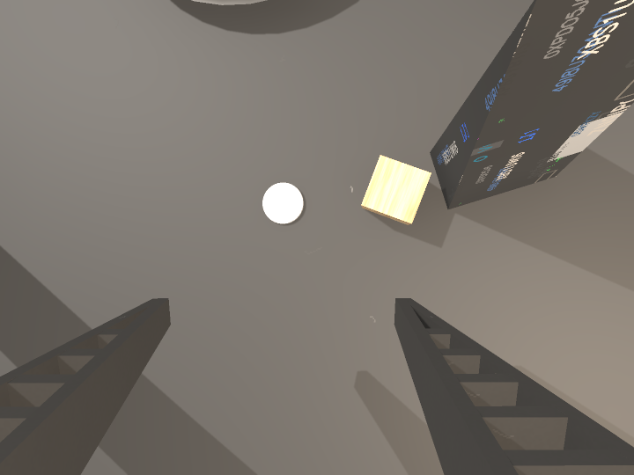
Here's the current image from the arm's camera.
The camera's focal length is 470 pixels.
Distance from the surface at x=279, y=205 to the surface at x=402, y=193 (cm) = 6.2
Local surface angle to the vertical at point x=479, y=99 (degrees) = 0
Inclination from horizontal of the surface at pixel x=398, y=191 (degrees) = 0
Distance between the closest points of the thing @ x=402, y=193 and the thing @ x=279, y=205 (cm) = 2.9
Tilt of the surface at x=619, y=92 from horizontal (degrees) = 79
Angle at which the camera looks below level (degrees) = 83
